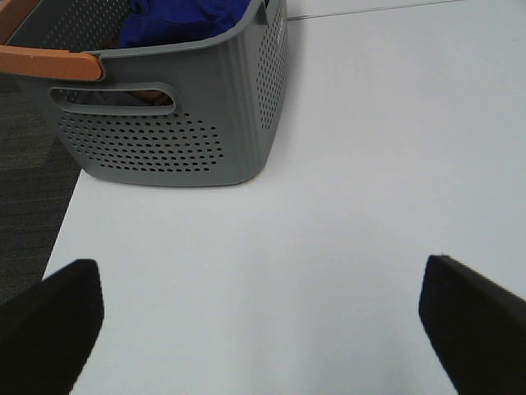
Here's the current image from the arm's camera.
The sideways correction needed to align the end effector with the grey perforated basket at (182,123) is 7 centimeters to the left.
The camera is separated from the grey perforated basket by 39 centimeters.
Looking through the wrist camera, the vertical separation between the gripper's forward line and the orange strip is 4 centimeters up.
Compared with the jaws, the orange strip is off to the left.
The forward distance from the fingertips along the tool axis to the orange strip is 25 centimeters.
